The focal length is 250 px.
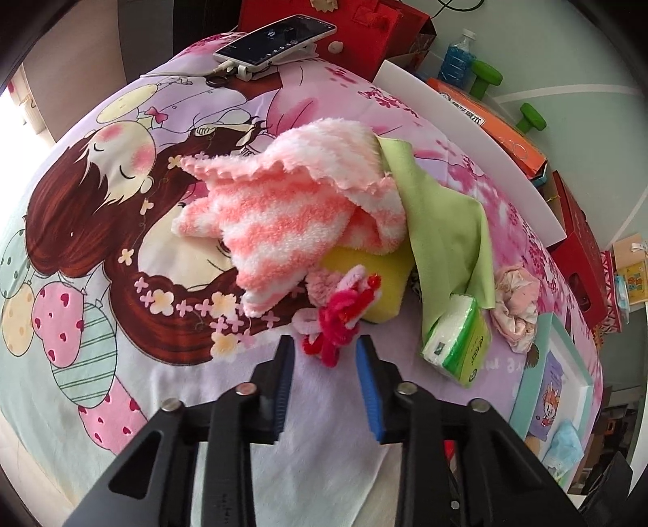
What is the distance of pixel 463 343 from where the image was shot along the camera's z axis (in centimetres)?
12.9

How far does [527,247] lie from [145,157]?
0.438 meters

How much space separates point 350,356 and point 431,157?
0.751ft

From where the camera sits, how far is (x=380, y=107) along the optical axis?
242 millimetres

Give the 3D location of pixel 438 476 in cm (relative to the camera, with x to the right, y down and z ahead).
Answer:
(2.7, 4.6, 4.0)

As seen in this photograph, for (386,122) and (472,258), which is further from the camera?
(386,122)

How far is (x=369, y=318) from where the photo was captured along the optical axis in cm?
14.9

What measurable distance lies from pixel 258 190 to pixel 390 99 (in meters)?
0.270

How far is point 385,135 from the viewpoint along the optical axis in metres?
0.224

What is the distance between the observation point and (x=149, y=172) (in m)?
0.140

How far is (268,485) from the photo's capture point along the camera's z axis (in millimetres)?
112

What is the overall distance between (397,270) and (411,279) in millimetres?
38

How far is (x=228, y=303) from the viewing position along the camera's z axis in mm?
140

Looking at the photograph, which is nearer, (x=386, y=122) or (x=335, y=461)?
(x=335, y=461)

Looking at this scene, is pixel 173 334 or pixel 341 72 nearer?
pixel 173 334

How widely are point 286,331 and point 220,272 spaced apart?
0.054 m

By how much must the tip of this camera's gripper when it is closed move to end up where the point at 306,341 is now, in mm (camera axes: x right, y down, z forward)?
(-9, 1, 8)

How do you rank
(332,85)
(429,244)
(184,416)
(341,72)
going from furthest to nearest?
(341,72) > (332,85) > (429,244) > (184,416)

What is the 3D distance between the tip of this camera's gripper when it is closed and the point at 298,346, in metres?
0.019

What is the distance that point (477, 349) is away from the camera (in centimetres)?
14.4

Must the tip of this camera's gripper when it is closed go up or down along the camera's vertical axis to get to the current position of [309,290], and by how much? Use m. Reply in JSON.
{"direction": "up", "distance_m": 0.029}

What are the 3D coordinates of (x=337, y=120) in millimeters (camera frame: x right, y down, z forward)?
(7, -74, 99)

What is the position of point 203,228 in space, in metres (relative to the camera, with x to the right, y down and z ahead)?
(-0.066, -0.028, 0.126)

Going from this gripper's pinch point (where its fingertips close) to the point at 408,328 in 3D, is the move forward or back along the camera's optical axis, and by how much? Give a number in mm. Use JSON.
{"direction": "forward", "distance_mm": 36}

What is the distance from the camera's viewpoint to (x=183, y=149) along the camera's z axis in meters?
0.152

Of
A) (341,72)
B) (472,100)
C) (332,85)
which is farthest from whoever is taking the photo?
(472,100)

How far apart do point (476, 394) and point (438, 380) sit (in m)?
0.052
